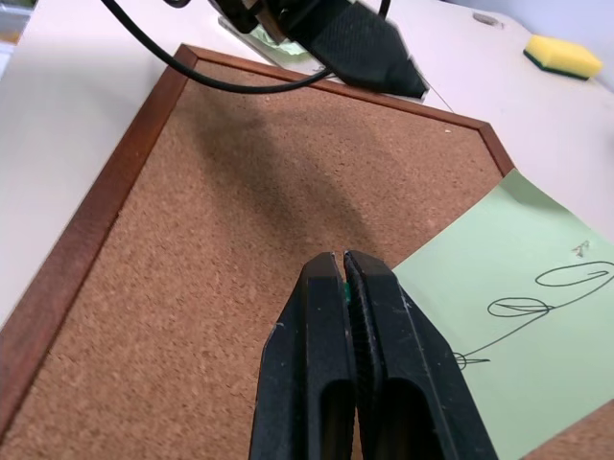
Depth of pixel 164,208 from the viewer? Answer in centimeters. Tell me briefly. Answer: Close to 19.3 cm.
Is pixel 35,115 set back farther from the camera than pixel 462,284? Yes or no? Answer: Yes
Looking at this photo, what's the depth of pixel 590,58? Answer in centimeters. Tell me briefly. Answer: It's roughly 54.3 cm from the lens.
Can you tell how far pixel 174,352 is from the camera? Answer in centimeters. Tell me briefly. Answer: 14.6 cm.
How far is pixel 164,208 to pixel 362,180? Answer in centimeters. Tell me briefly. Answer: Approximately 12.6 cm.
